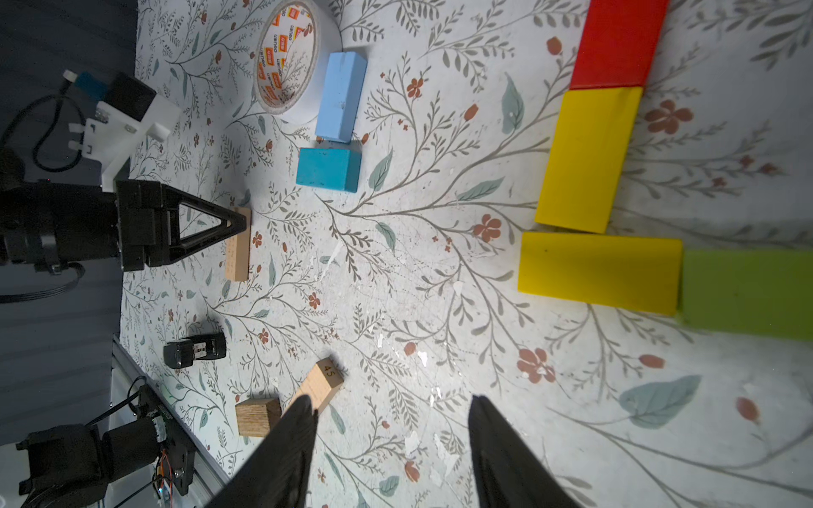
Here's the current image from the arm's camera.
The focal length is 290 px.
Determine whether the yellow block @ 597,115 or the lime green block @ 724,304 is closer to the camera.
the lime green block

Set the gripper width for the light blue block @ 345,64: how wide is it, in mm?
31 mm

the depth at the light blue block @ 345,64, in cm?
21.9 cm

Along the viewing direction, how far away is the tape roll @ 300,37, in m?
0.273 m

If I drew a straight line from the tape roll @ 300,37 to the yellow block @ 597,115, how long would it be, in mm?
266 mm

